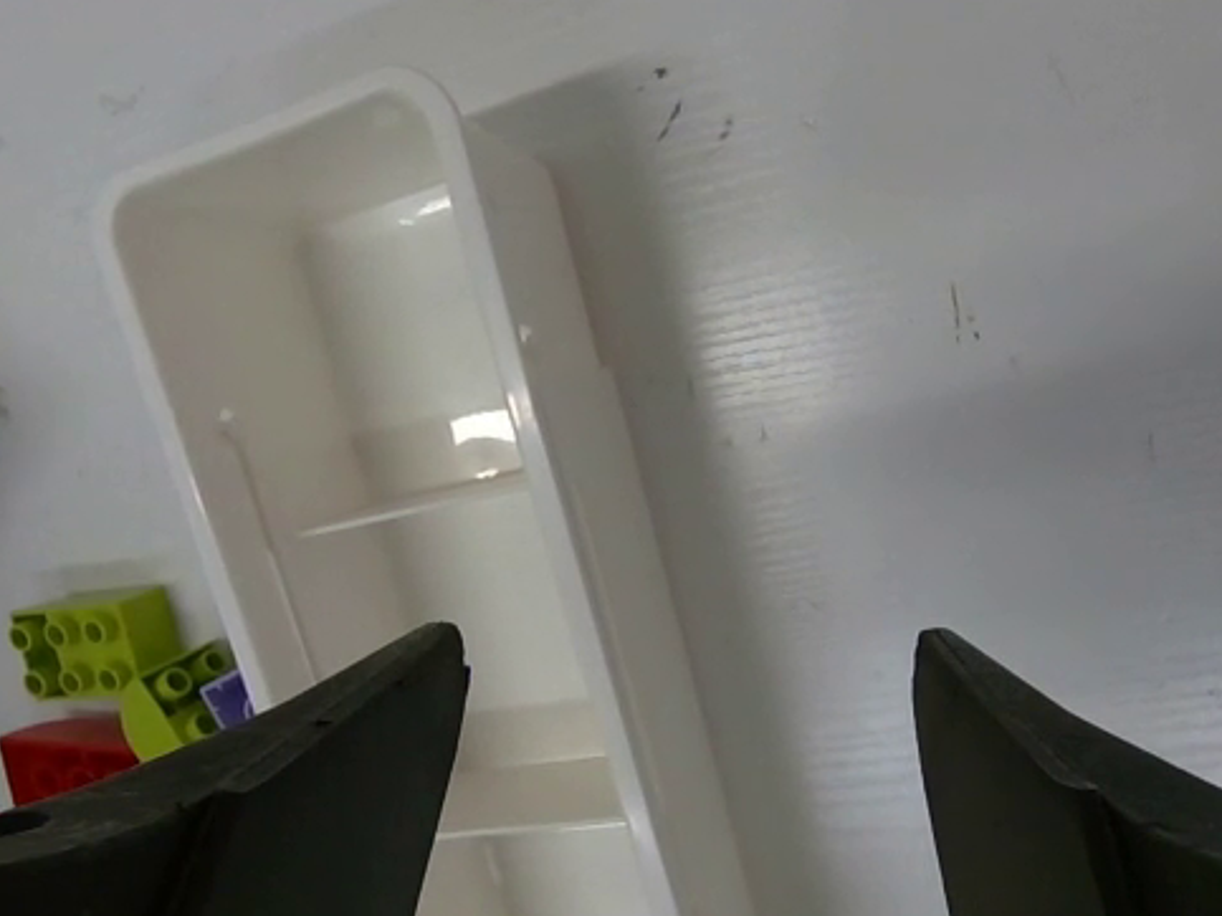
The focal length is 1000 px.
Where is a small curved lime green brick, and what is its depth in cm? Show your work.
Position in the image: (84, 643)
Edges: (24, 663), (176, 625)
Size in the image = √((176 - 24)² + (663 - 625)²) = 157 px
Actual size ≈ 5.2 cm
Distance from the camera = focal length · actual size / size in the image = 1000 · 5.2 / 157 = 33.1 cm
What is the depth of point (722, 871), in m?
0.27
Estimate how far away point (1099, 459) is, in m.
0.24
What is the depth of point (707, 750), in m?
0.28
